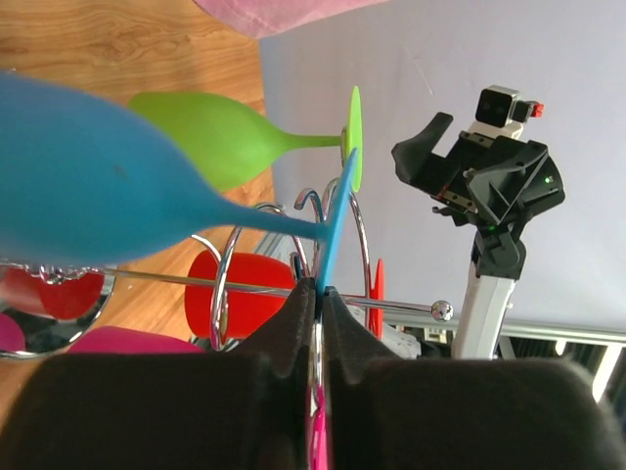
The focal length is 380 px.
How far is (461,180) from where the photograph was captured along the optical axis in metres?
0.464

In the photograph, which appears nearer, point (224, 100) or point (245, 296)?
point (224, 100)

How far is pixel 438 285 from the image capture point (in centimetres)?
95.3

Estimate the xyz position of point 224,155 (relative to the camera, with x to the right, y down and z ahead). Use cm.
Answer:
(-6.8, -5.9, 27.3)

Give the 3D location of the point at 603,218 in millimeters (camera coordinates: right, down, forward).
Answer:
(591, -41, 786)

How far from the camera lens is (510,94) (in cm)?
44.5

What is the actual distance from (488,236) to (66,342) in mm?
496

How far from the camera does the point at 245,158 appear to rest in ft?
0.916

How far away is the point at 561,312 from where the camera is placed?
0.907 meters

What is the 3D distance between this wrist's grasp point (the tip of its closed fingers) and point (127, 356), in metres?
0.116

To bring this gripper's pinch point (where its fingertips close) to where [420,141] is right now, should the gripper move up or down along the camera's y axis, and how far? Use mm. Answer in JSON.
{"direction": "up", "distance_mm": 133}

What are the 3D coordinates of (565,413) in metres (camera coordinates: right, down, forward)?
(0.021, 0.015, 0.032)

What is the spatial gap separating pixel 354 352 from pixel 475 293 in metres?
0.540

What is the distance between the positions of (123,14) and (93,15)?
0.043 meters

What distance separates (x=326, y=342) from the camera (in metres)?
0.086

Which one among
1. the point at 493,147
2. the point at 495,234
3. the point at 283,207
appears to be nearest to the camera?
the point at 493,147

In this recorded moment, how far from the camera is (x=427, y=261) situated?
3.048 feet

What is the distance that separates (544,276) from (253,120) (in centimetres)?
84.0

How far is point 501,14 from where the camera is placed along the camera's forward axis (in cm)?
67.0

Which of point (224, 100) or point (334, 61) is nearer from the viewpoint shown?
point (224, 100)

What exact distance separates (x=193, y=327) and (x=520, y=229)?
42.9 centimetres

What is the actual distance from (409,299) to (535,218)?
352mm

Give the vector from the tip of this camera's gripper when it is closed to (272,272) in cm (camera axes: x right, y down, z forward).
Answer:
(-4.1, 1.2, 19.3)

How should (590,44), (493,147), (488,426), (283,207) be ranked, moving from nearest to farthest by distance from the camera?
(488,426) → (493,147) → (590,44) → (283,207)

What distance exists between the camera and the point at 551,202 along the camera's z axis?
49.8 cm

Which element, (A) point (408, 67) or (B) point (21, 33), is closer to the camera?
(B) point (21, 33)

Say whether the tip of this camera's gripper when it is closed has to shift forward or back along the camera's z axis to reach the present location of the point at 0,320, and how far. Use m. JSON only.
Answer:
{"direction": "forward", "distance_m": 0.108}
